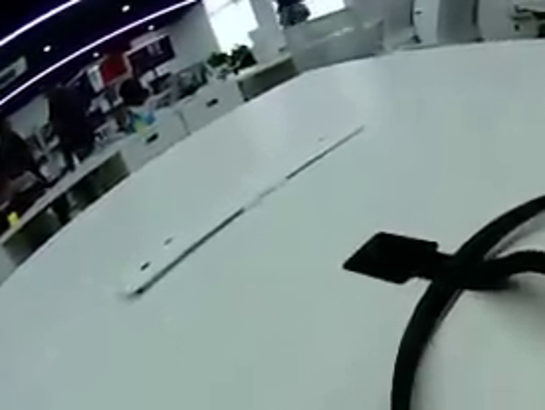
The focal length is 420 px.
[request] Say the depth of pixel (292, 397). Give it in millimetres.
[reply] 164 millimetres
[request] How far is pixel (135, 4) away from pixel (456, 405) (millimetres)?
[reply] 7017 millimetres
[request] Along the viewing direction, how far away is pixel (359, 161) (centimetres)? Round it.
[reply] 36 centimetres
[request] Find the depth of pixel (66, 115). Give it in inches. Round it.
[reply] 139 inches
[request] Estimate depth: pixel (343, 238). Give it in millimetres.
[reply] 257 millimetres
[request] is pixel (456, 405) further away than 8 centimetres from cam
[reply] yep
